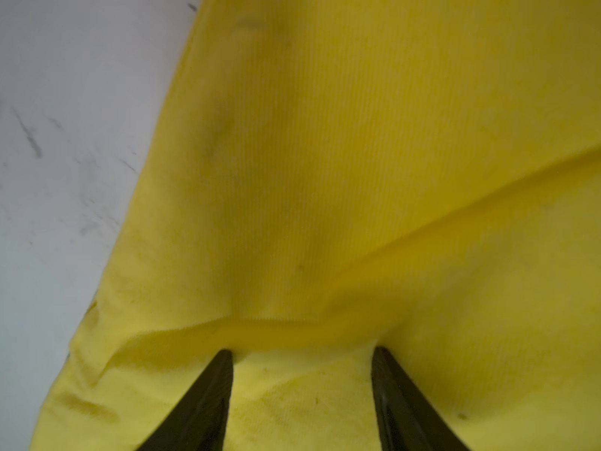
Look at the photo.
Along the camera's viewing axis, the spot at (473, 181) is three inches out.
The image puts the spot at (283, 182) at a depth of three inches.
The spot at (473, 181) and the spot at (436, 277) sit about one inch from each other.
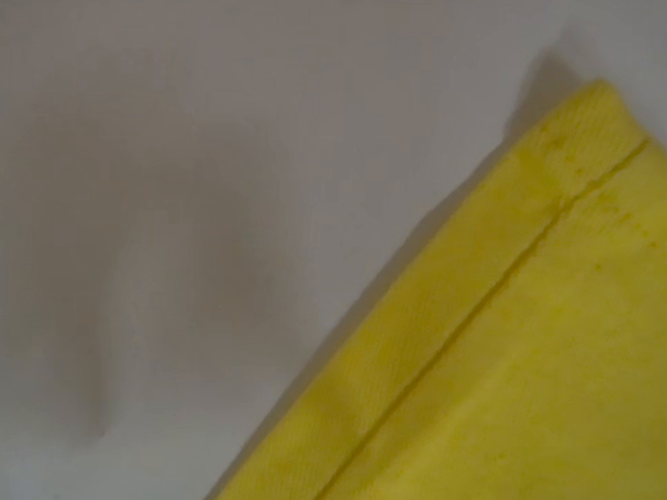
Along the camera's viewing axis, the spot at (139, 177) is four inches out.
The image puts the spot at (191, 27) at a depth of four inches.
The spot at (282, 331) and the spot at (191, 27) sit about three inches from each other.
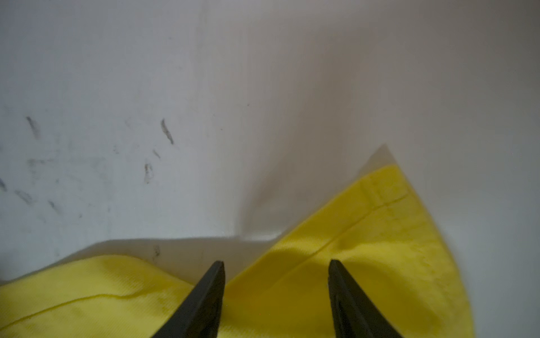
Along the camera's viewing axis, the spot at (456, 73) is four inches out.
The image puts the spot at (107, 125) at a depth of four inches.
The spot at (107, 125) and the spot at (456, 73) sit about seven inches from each other.
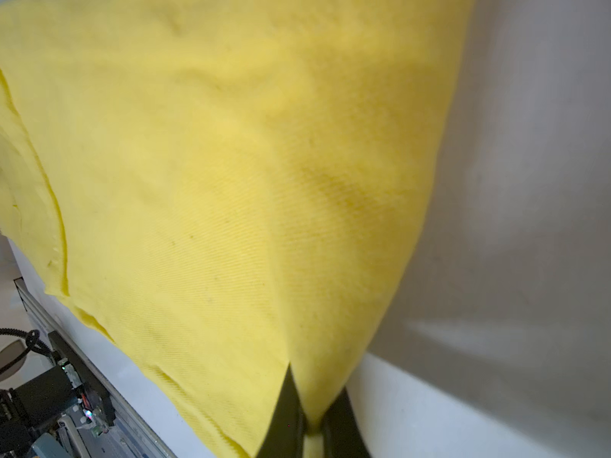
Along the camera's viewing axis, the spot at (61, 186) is eight inches out.
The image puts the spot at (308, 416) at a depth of three inches.
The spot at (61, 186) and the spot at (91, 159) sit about three inches from each other.
